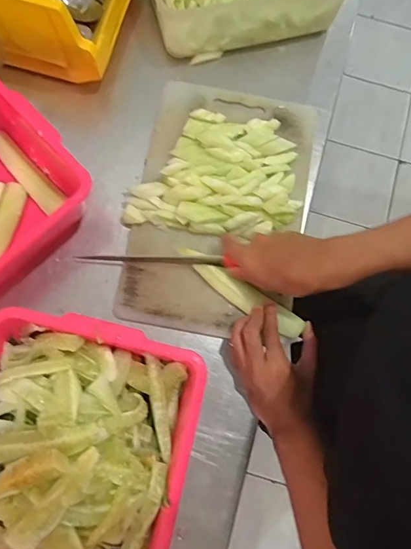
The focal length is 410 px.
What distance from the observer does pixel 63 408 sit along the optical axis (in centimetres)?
42.5

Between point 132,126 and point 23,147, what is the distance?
0.155 m

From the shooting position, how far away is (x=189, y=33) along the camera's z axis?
22.89 inches

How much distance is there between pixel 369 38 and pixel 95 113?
1547 millimetres

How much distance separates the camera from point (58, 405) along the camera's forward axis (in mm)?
425

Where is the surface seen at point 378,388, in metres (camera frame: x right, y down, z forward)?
(0.138, 0.090, 0.337)

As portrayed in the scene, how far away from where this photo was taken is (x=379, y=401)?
328 mm

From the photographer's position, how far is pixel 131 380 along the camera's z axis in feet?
1.531

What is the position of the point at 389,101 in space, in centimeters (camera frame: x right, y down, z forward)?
(74.4, -70.1, 165.7)

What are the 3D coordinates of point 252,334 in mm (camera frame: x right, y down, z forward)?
(54, 68, 476)

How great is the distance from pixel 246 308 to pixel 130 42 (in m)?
0.439

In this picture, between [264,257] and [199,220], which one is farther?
[199,220]

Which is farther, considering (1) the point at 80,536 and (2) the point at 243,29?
(2) the point at 243,29

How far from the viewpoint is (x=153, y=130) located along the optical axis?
1.923 ft

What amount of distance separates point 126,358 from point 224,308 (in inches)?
5.63

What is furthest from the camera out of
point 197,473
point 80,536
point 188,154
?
point 188,154

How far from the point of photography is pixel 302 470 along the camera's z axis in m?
0.448

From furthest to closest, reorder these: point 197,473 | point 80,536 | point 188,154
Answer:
point 188,154 > point 197,473 > point 80,536

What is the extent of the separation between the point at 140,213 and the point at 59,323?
185mm

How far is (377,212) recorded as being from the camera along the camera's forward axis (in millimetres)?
1573

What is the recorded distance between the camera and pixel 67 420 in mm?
416

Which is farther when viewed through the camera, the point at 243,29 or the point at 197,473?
the point at 243,29

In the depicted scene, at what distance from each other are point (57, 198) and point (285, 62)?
1.308ft
